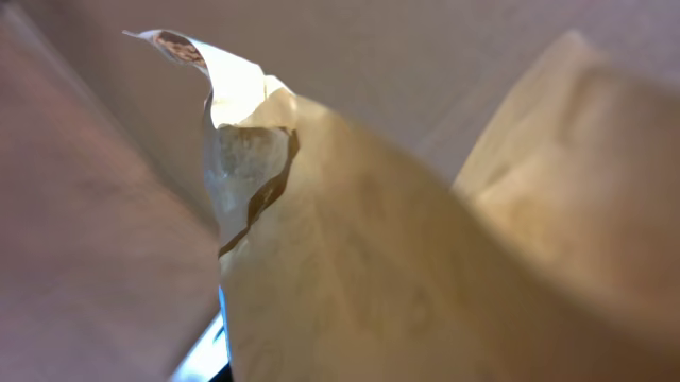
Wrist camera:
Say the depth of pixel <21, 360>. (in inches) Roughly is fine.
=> 12 in
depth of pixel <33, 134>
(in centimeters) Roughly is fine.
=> 42 cm
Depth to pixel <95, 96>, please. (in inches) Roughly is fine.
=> 20 in
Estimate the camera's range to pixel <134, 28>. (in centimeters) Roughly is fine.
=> 41 cm
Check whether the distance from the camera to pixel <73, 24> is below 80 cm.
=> Yes
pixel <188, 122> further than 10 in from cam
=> Yes
